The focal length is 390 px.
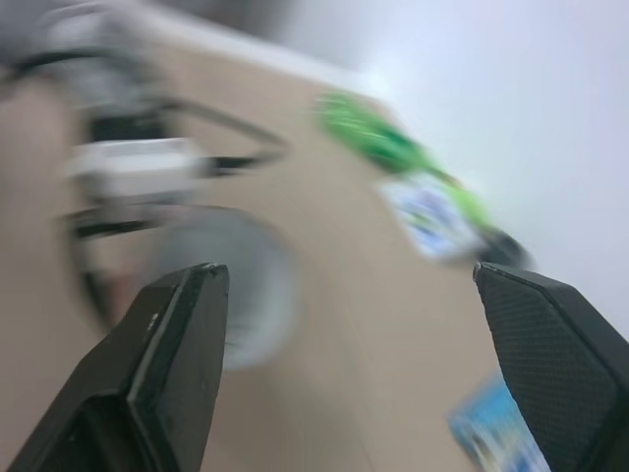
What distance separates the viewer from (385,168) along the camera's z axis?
1.975 feet

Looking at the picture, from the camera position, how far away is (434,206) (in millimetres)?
537

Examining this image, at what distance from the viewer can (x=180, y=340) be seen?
63 mm

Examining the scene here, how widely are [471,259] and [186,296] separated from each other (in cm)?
52.1

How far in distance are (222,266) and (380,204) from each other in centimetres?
44.5

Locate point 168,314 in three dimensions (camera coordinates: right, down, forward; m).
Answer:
(-0.025, 0.013, 0.066)

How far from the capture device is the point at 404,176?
57.7 cm

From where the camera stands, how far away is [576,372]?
0.064 metres

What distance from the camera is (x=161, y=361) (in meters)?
0.059

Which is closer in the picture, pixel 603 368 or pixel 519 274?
pixel 603 368

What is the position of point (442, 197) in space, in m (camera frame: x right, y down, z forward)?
(0.182, -0.057, 0.547)

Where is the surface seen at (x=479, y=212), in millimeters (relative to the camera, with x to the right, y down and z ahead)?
(251, -36, 585)

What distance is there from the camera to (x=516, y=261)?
20.56 inches

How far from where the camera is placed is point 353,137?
23.50 inches

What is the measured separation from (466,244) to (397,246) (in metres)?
0.102

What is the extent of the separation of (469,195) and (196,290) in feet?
1.962

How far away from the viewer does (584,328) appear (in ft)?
0.211

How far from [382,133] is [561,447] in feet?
1.818

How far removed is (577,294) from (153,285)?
8.2cm
